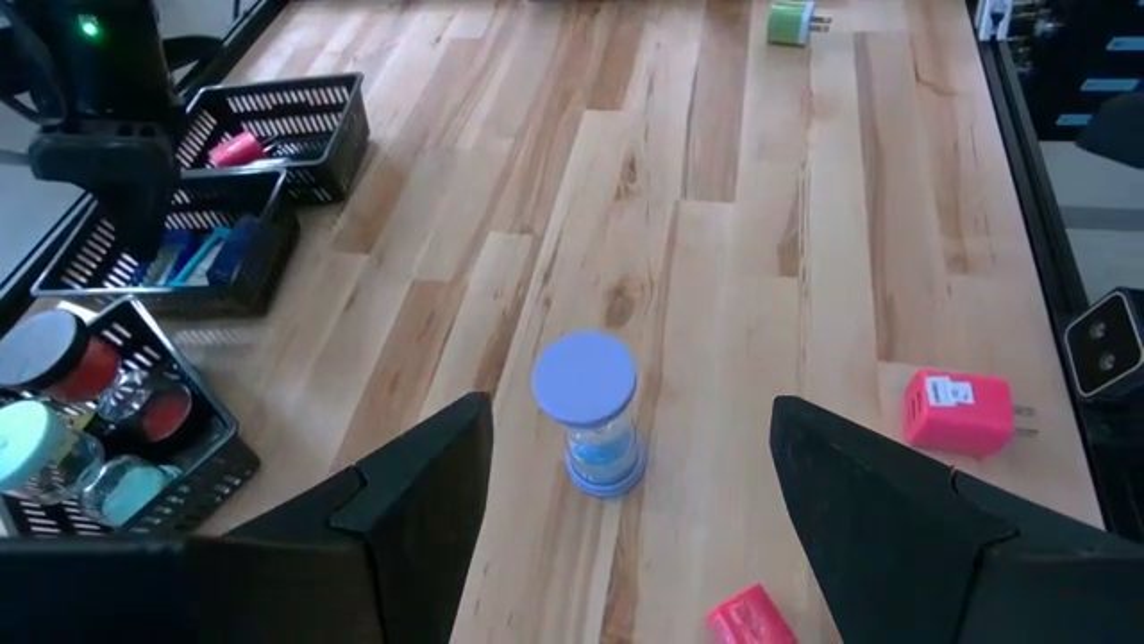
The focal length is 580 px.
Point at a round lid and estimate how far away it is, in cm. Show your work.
Position in the image: (585, 376)
Edges: (539, 402), (632, 355)
Span in pixels = √((632 − 539)² + (402 − 355)²) = 104 px
Physical span ≈ 4.4 cm
Depth = focal length × physical span / span in pixels = 580 × 4.4 / 104 = 24.5 cm
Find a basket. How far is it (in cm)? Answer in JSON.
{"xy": [304, 113], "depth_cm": 51.1}
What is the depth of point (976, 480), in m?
0.071
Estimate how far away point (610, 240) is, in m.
0.417
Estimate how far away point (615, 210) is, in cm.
43.3
